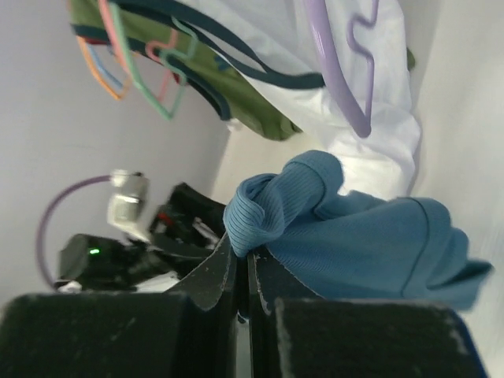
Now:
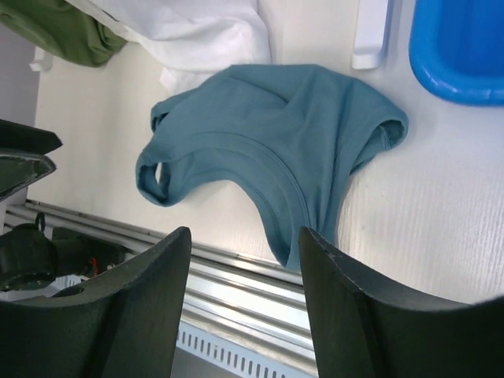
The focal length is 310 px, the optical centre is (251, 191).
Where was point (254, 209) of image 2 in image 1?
hidden
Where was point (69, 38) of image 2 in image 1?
[270, 123]
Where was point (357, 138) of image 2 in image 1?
out of view
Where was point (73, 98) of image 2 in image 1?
[255, 157]
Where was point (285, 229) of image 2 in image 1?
hidden
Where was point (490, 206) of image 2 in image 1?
out of view
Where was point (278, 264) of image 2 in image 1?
hidden
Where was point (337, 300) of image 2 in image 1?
on the gripper
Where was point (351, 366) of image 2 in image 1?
on the gripper
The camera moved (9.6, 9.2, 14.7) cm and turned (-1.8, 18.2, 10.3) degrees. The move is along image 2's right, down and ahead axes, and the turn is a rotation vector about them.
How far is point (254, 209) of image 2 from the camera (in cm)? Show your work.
Same point in image 1: hidden, so can't triangulate
Depth ~ 39.7 cm
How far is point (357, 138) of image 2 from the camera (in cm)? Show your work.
Same point in image 1: out of view, so can't triangulate
Depth ~ 30.5 cm
